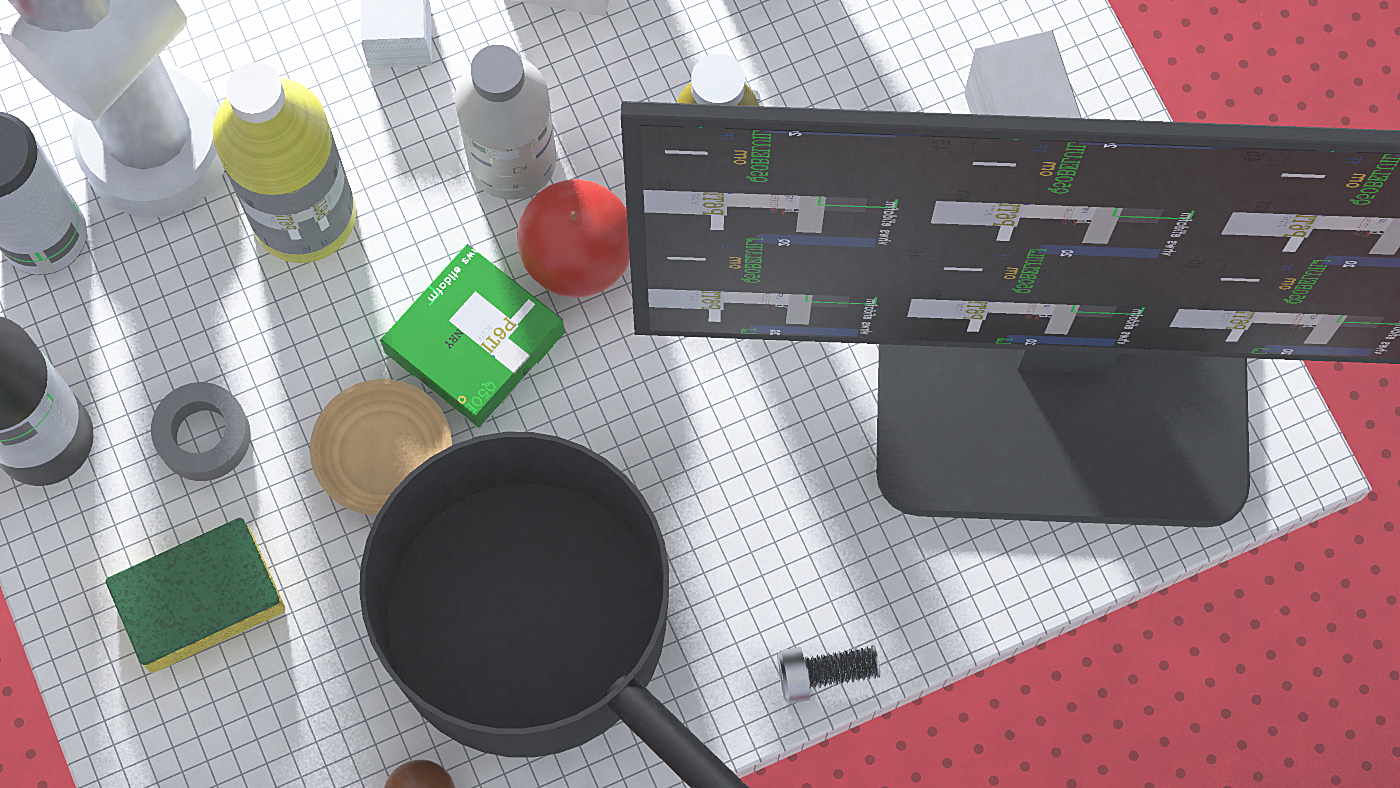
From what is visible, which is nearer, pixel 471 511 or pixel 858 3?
pixel 471 511

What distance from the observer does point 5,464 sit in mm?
1484

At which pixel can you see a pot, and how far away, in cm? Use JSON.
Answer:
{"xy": [526, 601], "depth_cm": 150.1}

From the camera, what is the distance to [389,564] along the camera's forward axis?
4.852ft

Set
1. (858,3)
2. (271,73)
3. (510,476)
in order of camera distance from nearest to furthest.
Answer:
(271,73), (510,476), (858,3)

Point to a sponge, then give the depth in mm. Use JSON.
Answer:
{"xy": [195, 595], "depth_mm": 1475}

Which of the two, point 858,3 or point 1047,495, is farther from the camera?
point 858,3

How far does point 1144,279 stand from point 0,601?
1.311m

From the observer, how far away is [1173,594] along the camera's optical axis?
7.593 feet

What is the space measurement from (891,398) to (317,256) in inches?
14.06

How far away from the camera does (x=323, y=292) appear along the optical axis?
61.44 inches

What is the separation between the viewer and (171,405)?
151.9 cm

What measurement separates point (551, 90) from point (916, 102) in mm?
227

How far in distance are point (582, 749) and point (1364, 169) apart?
0.563 m

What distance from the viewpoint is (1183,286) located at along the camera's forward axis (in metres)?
1.358

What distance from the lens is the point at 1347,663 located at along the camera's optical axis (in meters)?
2.296

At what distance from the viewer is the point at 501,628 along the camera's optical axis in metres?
1.496

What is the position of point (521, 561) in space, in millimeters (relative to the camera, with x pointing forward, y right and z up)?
(1508, -104, -98)

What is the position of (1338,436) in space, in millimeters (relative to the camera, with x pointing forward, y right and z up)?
(1536, 381, -25)
